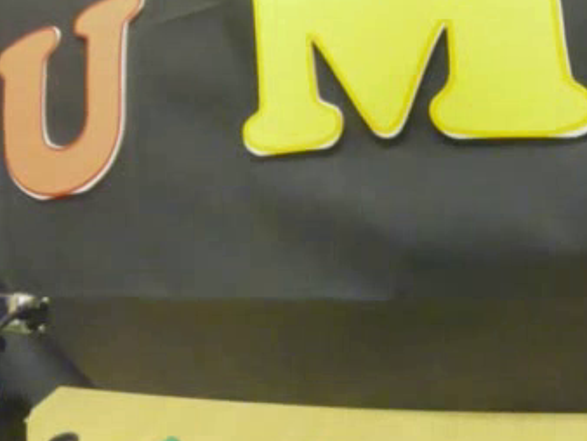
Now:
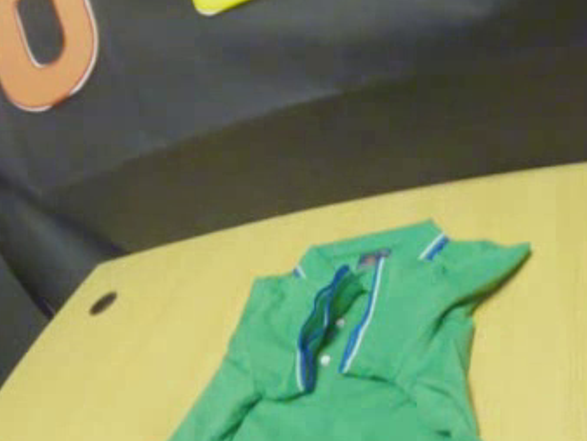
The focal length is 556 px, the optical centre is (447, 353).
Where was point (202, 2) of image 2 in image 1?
[253, 136]
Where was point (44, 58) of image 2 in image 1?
[58, 136]
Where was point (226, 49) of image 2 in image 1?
[268, 205]
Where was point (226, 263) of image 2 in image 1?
out of view
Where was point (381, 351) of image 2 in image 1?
out of view
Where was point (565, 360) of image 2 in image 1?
out of view
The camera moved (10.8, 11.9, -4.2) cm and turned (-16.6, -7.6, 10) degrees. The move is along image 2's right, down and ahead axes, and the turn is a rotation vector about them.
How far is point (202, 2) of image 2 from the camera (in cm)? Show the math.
In image 1: (253, 136)
Lens distortion: too large to triangulate
Depth ≈ 48.1 cm
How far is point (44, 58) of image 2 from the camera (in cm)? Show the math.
In image 1: (58, 136)
Lens distortion: too large to triangulate
Depth ≈ 53.3 cm
